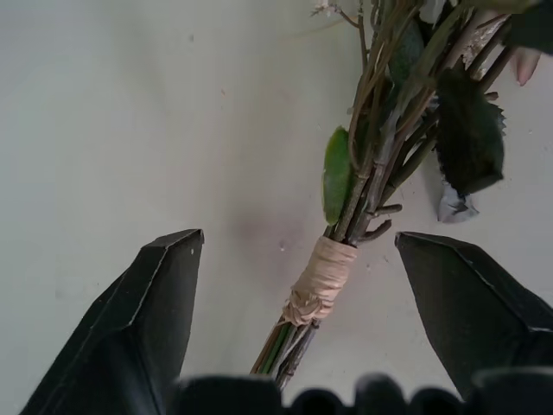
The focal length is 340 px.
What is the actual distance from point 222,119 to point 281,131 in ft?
0.08

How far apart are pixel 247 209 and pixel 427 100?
7.2cm

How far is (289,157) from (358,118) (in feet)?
0.12

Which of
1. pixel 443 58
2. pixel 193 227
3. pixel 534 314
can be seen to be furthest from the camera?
pixel 193 227

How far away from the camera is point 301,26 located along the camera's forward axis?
13.1 centimetres

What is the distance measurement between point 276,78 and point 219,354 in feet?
0.36

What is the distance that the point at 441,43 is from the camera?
8.9 cm

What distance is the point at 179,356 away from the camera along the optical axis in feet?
0.25

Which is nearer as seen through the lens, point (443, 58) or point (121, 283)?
point (121, 283)

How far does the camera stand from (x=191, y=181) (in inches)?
5.28

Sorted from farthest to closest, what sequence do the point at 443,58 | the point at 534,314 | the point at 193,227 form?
the point at 193,227, the point at 443,58, the point at 534,314

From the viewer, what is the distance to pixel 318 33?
0.428ft

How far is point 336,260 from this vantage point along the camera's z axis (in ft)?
0.35

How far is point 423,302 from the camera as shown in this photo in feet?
0.31

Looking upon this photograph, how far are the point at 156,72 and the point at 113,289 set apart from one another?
0.10 meters

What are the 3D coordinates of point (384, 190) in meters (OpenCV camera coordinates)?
(0.035, -0.005, 0.106)

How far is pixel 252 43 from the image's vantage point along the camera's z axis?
0.437 ft

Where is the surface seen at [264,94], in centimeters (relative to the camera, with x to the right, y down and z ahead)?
(-0.3, -4.4, 13.4)

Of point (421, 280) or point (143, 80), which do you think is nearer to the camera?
point (421, 280)

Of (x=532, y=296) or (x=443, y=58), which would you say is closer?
(x=532, y=296)

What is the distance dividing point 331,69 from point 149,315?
109mm

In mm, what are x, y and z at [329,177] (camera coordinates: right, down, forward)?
(18, -9, 107)

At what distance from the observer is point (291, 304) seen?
114 mm
